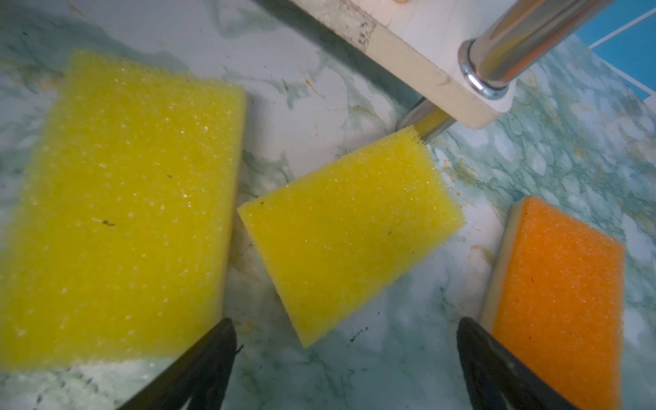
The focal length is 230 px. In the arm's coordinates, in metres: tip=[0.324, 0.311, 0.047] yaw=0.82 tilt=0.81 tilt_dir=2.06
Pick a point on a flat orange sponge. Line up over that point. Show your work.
Flat orange sponge: pixel (557, 284)
Where the gripper would land: (334, 322)
Offset right in the image ≈ 0.147 m
Offset up in the image ≈ 0.013 m
Image right, in the arm's axes = (cos(yaw), sin(yaw)) = (cos(0.82), sin(0.82)) = (0.682, 0.731)
Image up, in the arm's axes = (-sin(yaw), cos(yaw)) = (-0.731, 0.682)
Move = offset right · image right + offset up · image up = 0.147 · (0.682, 0.731) + 0.013 · (-0.731, 0.682) = (0.091, 0.116) m
New position = tip + move = (0.324, 0.311) + (0.091, 0.116) = (0.415, 0.427) m
Length of the move = √(0.091² + 0.116²) = 0.147 m
Already lined up (within 0.02 m)? 0.147 ≥ 0.02, so no
